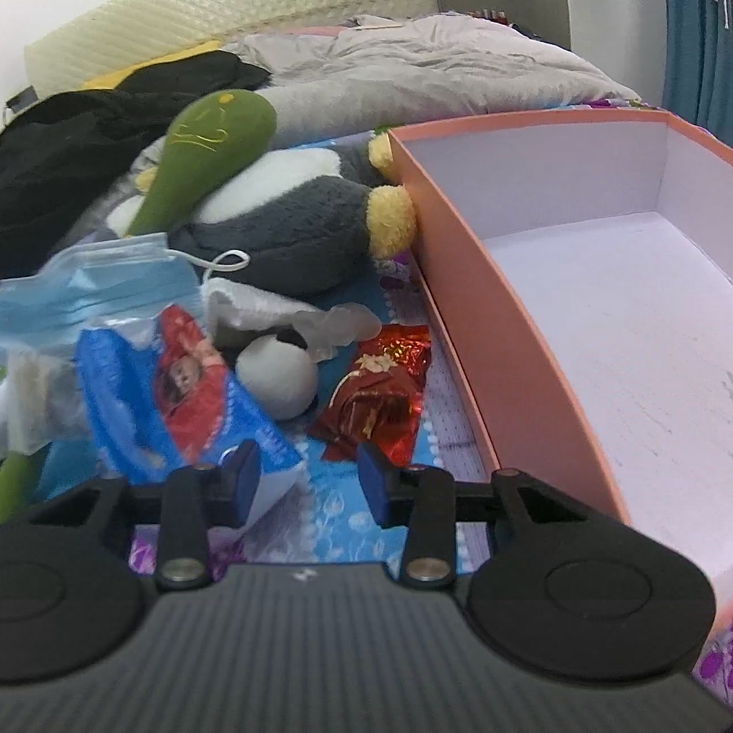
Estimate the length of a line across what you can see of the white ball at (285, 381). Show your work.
True span ≈ 5.4 cm
Endpoints: (253, 342), (307, 408)
Span in pixels = sqrt((307 - 253)^2 + (408 - 342)^2) = 85 px
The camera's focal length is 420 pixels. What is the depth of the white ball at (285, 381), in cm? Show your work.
Depth = focal length * true span / span in pixels = 420 * 5.4 / 85 = 26.7 cm
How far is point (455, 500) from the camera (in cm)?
8.6
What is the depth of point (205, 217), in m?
0.313
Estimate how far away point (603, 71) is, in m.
1.194
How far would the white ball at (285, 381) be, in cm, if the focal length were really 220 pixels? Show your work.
Depth = focal length * true span / span in pixels = 220 * 5.4 / 85 = 14.0 cm
